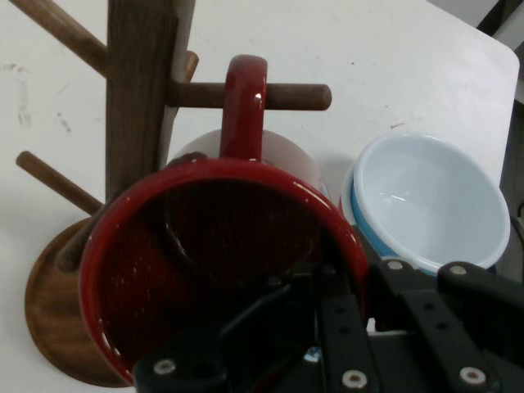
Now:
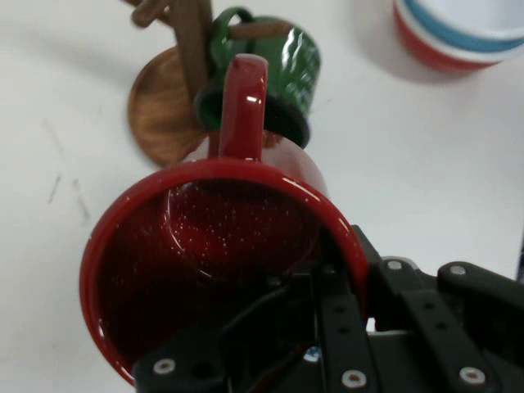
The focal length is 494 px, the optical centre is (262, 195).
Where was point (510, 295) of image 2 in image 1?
on the gripper
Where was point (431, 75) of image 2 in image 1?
hidden
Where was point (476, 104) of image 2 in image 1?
hidden
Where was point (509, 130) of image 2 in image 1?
hidden
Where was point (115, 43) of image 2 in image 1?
[32, 193]
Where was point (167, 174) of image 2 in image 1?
moved
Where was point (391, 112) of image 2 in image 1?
hidden
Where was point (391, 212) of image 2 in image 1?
out of view
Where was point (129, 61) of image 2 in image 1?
[43, 216]
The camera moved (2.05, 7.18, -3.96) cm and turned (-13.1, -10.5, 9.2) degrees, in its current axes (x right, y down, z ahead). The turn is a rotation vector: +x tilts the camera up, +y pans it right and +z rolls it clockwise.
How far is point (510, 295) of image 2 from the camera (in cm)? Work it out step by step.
Match in image 1: it moves with the camera, so can't triangulate
Depth by eye: about 13.2 cm
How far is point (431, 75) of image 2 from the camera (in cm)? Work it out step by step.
Match in image 1: hidden, so can't triangulate
Depth by eye: about 49.9 cm
